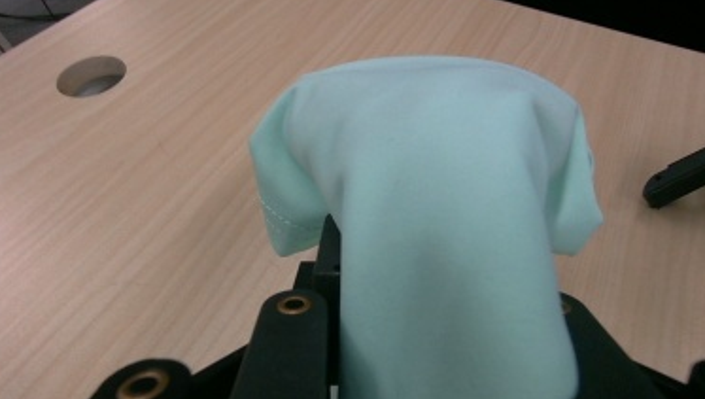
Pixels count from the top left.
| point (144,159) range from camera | 26.6 centimetres |
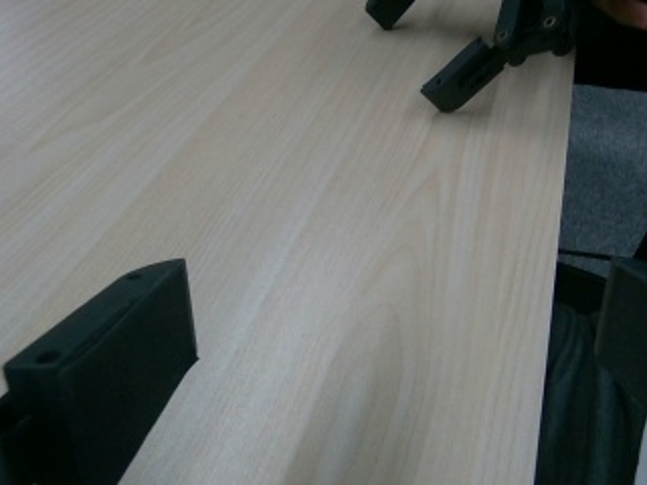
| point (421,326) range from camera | 16.8 centimetres |
